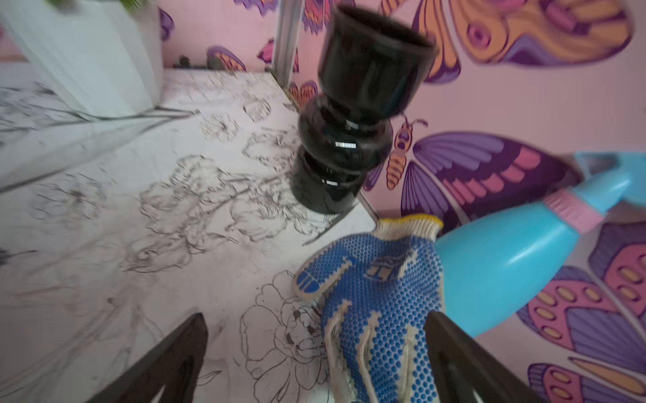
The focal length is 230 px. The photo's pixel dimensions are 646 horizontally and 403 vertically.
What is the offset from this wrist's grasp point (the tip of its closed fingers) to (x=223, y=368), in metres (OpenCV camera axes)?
(-0.070, 0.067, 0.072)

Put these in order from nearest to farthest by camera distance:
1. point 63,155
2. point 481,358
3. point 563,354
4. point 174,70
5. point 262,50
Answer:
1. point 481,358
2. point 563,354
3. point 63,155
4. point 174,70
5. point 262,50

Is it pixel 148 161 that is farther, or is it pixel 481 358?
pixel 148 161

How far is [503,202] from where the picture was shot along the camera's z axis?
0.22 metres

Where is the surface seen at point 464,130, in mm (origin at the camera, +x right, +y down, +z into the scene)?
(155, -66, 238)

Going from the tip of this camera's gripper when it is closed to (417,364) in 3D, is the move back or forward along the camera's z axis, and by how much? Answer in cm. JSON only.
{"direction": "forward", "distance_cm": 6.0}

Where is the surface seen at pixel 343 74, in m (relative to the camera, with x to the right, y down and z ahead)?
(0.020, -0.090, 0.176)

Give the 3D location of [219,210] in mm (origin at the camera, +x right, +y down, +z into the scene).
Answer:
(-106, 13, 246)

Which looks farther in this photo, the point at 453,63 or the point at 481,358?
the point at 453,63

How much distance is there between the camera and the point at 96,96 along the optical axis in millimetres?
254

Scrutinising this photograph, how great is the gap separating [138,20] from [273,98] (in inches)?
8.27

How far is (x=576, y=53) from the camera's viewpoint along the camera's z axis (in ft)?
0.54

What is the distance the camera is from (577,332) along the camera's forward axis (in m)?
0.20

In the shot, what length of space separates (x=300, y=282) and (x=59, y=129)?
0.31m

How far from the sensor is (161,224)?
0.722 feet

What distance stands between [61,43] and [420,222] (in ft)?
1.26

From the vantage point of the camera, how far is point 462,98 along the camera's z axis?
0.767ft

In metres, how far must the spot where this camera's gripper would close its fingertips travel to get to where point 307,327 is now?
0.12

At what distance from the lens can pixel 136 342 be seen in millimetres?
163

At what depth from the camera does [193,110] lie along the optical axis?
1.101ft

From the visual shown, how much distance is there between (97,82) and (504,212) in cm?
42.1

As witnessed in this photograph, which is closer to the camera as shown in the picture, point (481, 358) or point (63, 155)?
point (481, 358)

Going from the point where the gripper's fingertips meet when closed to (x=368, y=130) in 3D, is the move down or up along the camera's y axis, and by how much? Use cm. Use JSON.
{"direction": "up", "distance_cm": 11.1}

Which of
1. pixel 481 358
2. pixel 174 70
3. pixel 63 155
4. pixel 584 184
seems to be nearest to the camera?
pixel 481 358

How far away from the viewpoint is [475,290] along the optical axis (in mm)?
187

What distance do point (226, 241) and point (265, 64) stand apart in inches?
16.33

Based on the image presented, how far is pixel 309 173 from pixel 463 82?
18.0 cm
